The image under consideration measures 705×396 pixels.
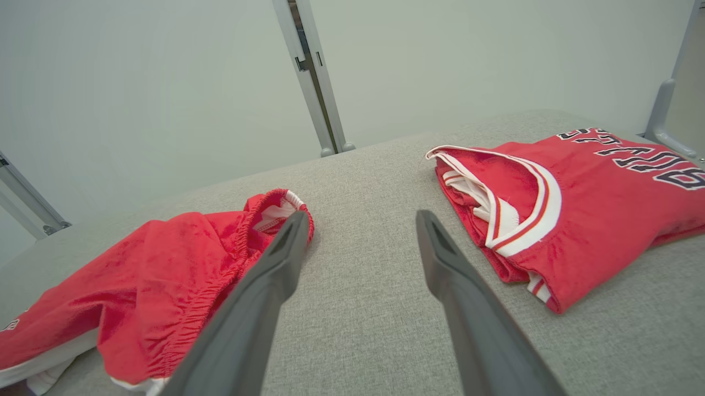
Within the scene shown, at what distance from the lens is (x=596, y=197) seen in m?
0.208

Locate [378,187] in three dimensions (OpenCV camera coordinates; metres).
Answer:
(0.034, -0.012, 0.333)

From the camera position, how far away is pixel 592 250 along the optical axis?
0.577ft

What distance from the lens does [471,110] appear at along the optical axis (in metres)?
0.796

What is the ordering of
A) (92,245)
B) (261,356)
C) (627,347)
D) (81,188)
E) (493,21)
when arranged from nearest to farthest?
1. (261,356)
2. (627,347)
3. (92,245)
4. (493,21)
5. (81,188)

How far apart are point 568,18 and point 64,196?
1.619 meters

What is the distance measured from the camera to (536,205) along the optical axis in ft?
0.712

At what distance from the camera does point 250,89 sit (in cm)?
75.2

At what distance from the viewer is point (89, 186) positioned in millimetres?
875

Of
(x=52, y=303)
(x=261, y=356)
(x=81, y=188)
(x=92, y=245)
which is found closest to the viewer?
(x=261, y=356)

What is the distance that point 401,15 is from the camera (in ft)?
2.183

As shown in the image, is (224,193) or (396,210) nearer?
(396,210)

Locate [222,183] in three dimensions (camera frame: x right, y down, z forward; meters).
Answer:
(-0.225, -0.024, 0.477)

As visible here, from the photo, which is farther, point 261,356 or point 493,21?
point 493,21

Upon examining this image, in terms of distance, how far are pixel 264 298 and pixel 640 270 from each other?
0.250m

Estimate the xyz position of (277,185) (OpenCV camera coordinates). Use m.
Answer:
(-0.110, -0.019, 0.409)

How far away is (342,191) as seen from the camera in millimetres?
346

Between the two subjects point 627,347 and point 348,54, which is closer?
point 627,347

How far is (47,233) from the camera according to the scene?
2.809ft

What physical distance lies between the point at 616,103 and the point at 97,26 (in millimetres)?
1456

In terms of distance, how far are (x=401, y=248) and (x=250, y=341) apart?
7.69 inches

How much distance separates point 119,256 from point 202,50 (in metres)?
0.646

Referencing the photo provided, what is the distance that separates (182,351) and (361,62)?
2.394ft
